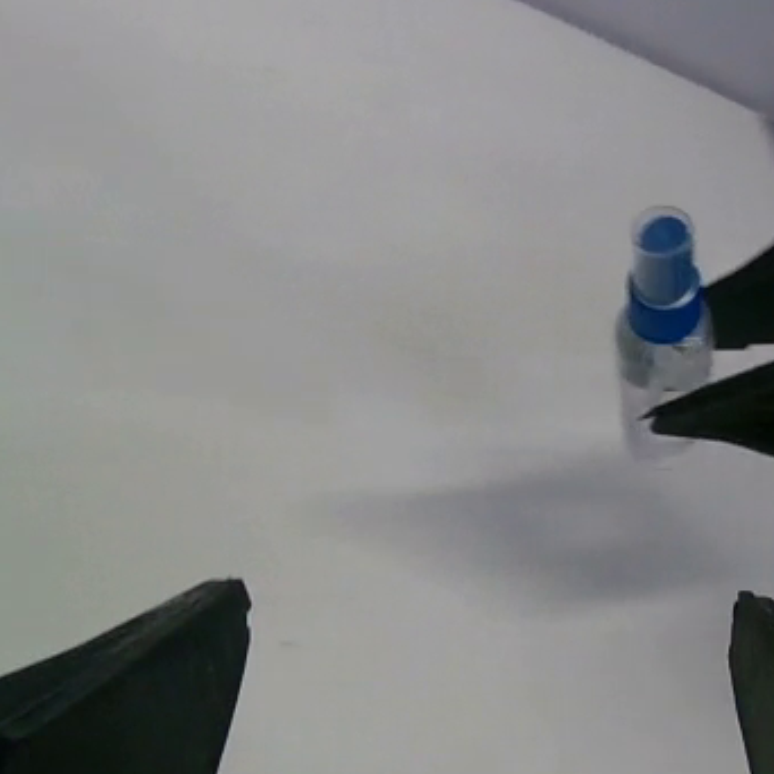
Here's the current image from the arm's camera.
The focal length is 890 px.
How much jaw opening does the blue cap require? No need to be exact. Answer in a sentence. A grasp on the blue cap requires a jaw opening of about 0.02 m.
